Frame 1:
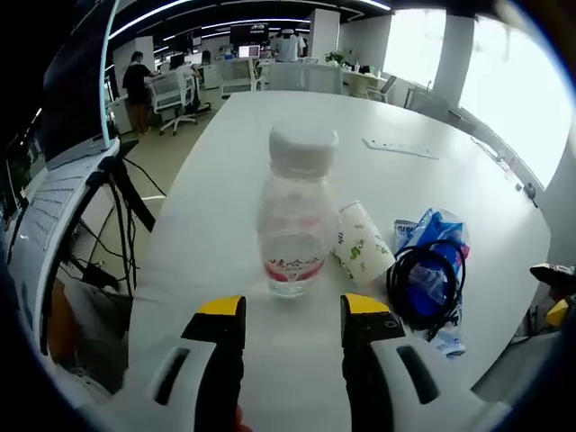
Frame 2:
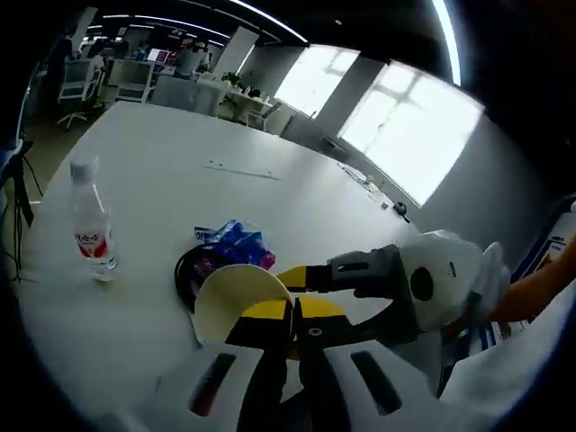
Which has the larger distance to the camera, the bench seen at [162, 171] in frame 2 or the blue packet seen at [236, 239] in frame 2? bench
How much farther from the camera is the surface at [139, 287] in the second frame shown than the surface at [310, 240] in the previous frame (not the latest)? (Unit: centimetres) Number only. 7.4
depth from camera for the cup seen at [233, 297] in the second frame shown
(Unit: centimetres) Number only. 11.2
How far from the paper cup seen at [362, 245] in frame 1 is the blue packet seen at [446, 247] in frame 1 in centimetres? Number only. 16.5
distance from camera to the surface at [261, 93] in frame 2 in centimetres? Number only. 324.0
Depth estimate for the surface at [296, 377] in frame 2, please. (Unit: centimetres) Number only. 20.2
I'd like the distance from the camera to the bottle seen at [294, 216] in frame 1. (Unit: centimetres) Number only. 9.9
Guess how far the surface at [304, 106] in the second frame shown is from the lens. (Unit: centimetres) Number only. 342.1
